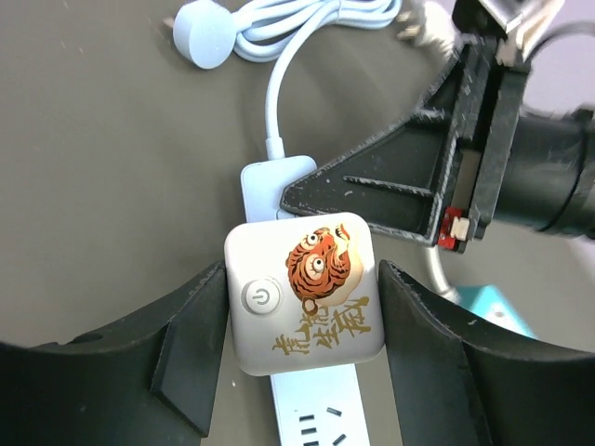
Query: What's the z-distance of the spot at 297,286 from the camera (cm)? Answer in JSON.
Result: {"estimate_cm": 13.2}
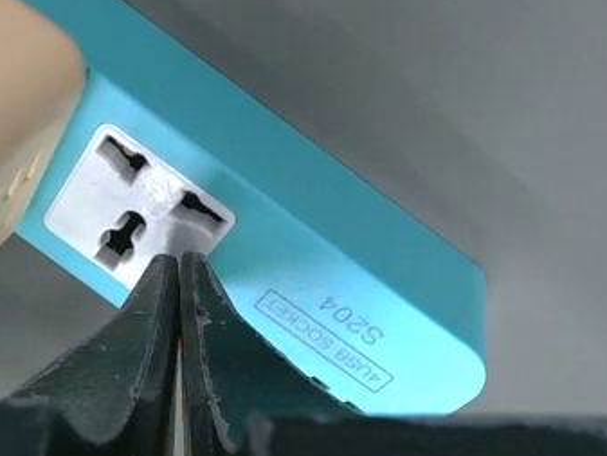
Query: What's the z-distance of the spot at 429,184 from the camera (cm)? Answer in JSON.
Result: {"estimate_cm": 16.4}
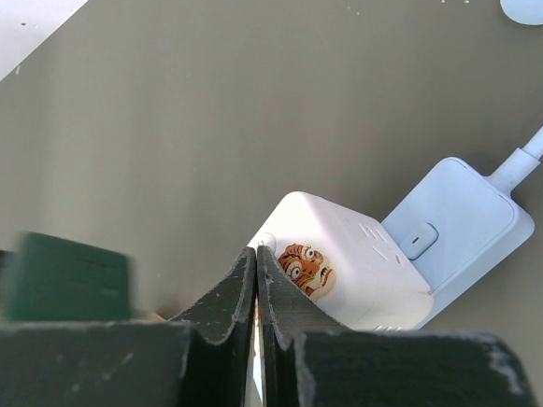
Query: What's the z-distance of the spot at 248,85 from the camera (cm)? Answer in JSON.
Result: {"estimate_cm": 28.3}
